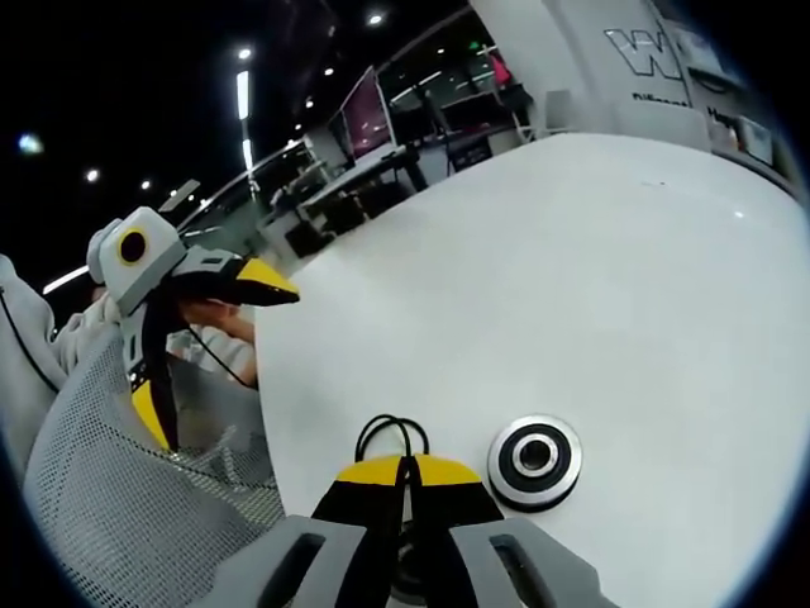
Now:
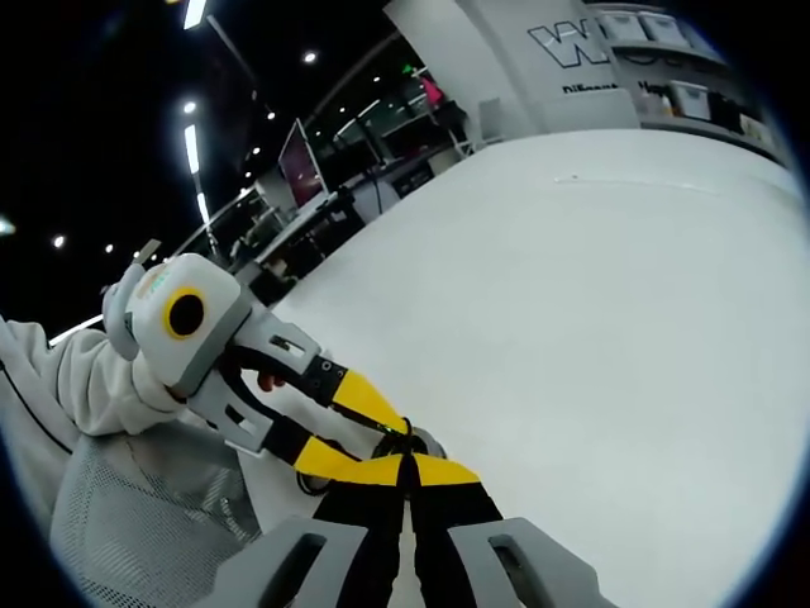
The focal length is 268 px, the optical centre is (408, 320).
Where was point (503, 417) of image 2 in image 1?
[626, 420]
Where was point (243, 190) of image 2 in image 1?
[291, 142]
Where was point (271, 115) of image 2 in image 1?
[329, 71]
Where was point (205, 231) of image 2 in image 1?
[247, 177]
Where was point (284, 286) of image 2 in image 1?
[321, 240]
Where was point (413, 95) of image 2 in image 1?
[478, 72]
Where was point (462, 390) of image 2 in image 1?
[582, 383]
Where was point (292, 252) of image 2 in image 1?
[334, 208]
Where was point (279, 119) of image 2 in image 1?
[336, 76]
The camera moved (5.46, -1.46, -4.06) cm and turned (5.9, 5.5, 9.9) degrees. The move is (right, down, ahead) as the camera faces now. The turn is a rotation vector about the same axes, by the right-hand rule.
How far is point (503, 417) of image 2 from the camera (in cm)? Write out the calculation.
Match in image 1: (626, 420)
Lens distortion: too large to triangulate
Depth by eye: about 14.2 cm
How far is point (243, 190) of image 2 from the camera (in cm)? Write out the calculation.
Match in image 1: (291, 142)
Lens distortion: too large to triangulate
Depth by eye: about 335.4 cm
